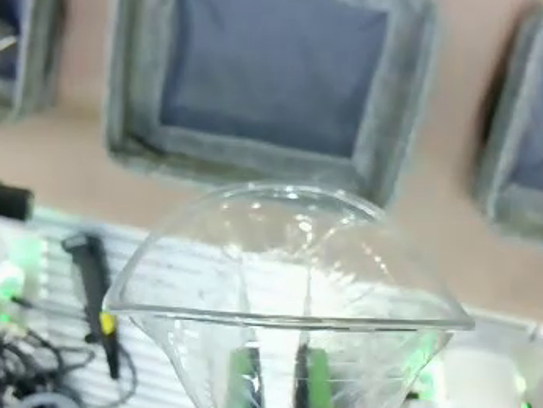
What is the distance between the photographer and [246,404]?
0.330 feet

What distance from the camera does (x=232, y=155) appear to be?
60.6 cm

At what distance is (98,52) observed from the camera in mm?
573

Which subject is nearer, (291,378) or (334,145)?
(291,378)

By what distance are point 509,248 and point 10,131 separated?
1.930 ft

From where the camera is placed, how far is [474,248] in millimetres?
622

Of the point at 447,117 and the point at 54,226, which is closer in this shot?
the point at 447,117

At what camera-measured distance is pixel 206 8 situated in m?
0.55

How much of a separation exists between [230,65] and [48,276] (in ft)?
1.56

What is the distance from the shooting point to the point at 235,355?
0.10 metres

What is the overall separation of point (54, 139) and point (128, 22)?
17.7cm

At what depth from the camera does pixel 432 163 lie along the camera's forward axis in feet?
1.94

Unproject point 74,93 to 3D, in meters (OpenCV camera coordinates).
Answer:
(-0.212, -0.122, 0.592)

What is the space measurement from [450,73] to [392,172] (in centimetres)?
12.3

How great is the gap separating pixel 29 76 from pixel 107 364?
54.7 centimetres

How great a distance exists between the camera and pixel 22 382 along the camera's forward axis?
92.4 centimetres

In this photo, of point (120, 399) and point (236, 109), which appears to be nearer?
point (236, 109)

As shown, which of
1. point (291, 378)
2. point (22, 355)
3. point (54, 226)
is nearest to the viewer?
point (291, 378)

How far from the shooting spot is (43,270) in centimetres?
83.5

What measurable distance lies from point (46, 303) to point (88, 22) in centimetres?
48.4

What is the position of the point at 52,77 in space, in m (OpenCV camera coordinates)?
(-0.232, -0.137, 0.576)

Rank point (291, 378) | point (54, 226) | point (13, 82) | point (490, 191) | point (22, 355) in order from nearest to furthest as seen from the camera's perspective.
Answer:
point (291, 378) < point (490, 191) < point (13, 82) < point (54, 226) < point (22, 355)

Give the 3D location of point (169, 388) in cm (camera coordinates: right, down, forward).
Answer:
(-17.2, 31.1, 92.7)
